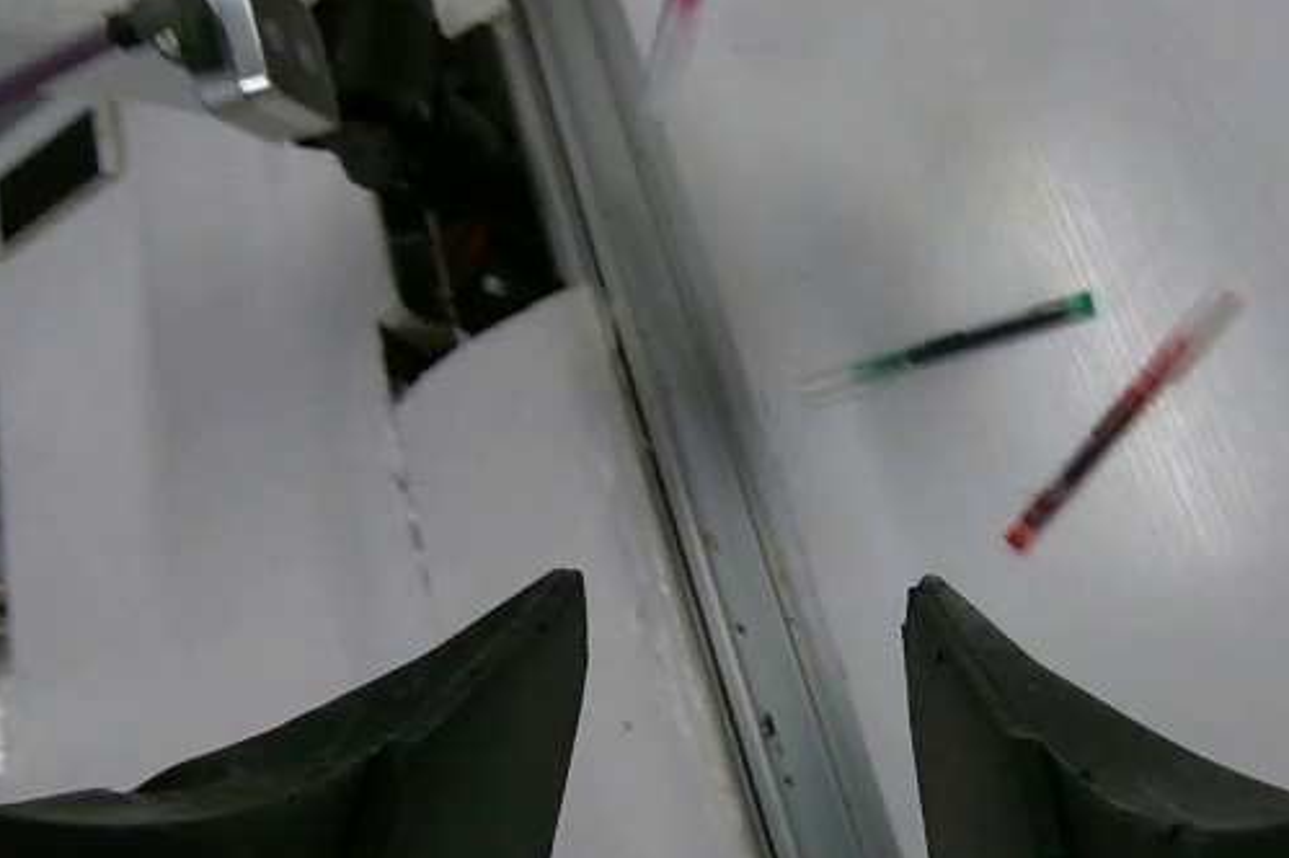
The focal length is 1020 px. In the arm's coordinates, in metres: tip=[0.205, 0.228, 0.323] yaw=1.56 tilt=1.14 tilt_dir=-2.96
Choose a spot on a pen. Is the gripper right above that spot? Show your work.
Pen: at (1192, 337)
Going straight down, the gripper lands at: (1046, 669)
Error right in the picture ≈ 0.069 m
Error up in the picture ≈ 0.139 m
Picture right, in the arm's axes = (cos(yaw), sin(yaw)) = (cos(1.56), sin(1.56)) = (0.011, 1.000)
Picture up, in the arm's axes = (-sin(yaw), cos(yaw)) = (-1.000, 0.011)
Move = error right × picture right + error up × picture up = 0.069 × (0.011, 1.000) + 0.139 × (-1.000, 0.011) = (-0.138, 0.071) m
New position = tip + move = (0.205, 0.228) + (-0.138, 0.071) = (0.067, 0.299) m
Distance to move = √((-0.138)² + 0.071²) = 0.155 m
Lined up (within 0.02 m)? 0.155 ≥ 0.02, so no
